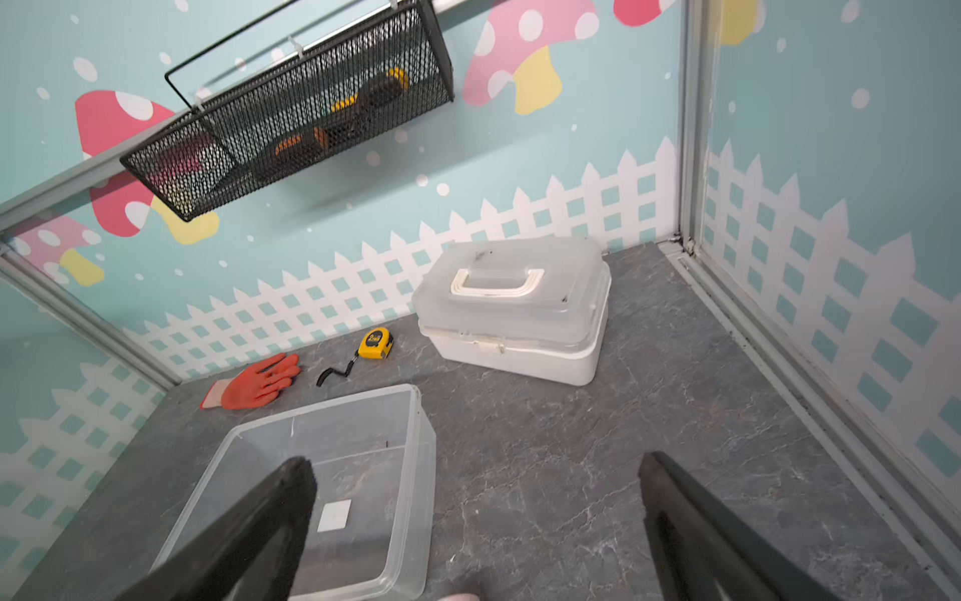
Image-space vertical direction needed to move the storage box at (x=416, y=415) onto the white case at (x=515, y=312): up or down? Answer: up
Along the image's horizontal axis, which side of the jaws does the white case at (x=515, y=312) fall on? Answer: right
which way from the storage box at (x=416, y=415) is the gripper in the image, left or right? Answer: right
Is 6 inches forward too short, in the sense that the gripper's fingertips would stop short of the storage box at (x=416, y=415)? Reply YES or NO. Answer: YES
